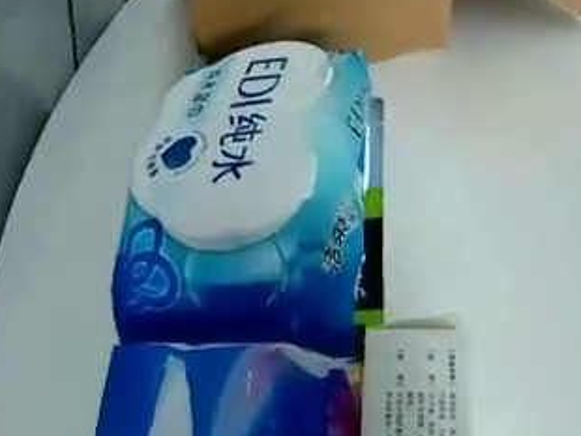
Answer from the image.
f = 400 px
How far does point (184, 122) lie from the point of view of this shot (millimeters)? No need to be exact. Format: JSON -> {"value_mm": 154}
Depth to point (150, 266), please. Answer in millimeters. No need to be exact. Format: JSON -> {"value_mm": 134}
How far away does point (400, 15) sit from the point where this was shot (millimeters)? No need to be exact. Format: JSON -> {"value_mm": 220}
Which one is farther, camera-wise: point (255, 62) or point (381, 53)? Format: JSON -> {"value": "point (381, 53)"}
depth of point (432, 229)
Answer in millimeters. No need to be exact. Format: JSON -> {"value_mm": 177}
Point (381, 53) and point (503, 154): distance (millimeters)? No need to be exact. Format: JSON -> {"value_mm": 107}
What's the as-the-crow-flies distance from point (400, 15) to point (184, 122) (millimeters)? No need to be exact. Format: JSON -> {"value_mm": 151}
